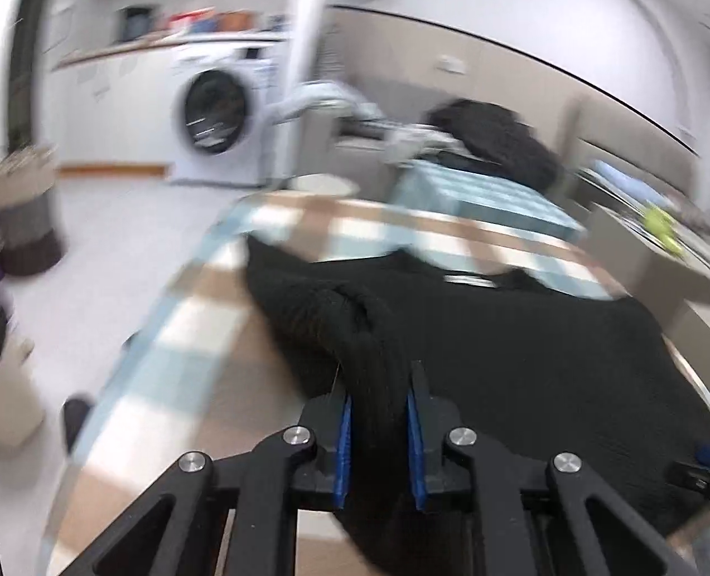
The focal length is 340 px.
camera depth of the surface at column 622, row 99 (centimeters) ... 224
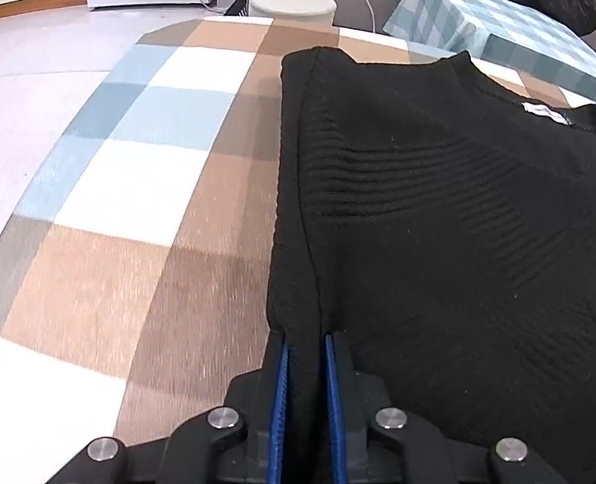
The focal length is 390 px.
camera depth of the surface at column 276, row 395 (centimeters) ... 8
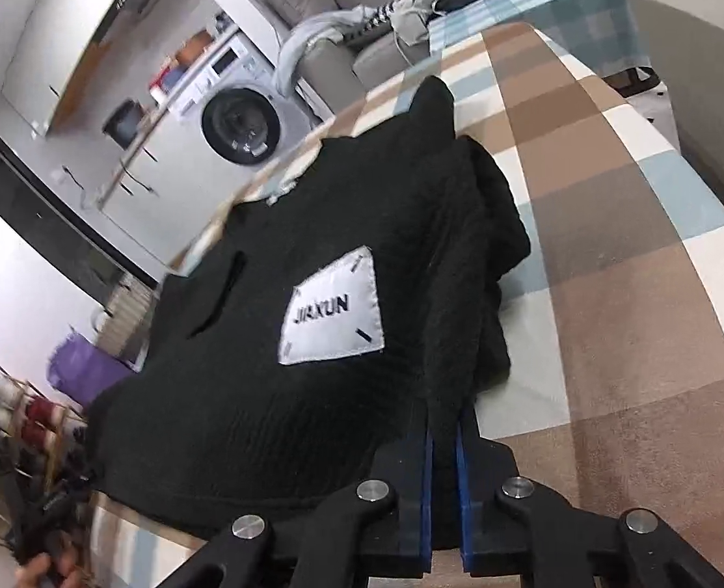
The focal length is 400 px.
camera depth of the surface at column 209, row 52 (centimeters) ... 195
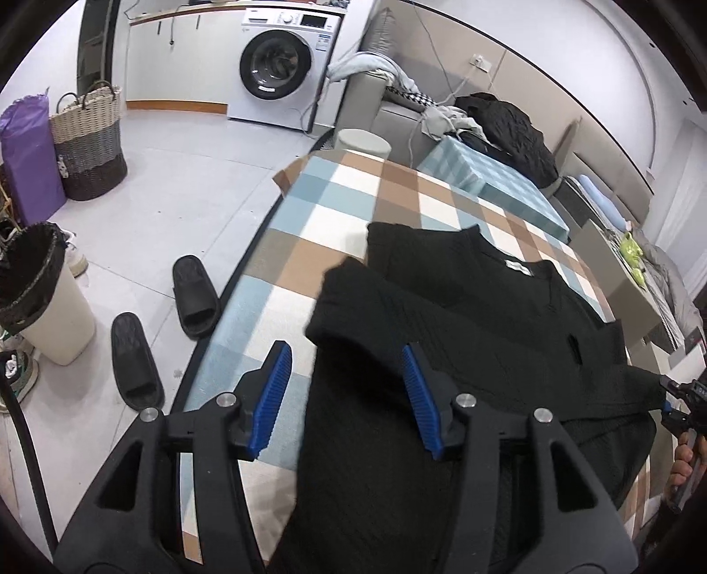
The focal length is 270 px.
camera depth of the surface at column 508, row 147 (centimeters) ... 148
